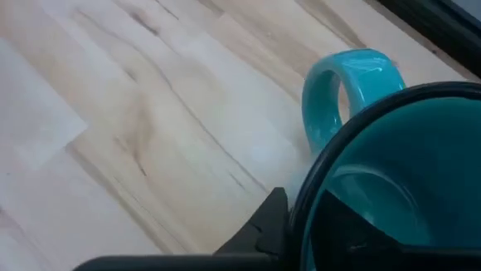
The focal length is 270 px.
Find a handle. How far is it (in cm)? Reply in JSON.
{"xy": [360, 67], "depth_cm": 10.7}
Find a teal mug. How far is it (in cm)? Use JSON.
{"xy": [423, 163], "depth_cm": 11.6}
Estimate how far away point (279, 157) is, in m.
0.18
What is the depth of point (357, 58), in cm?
10.9
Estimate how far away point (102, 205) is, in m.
0.17
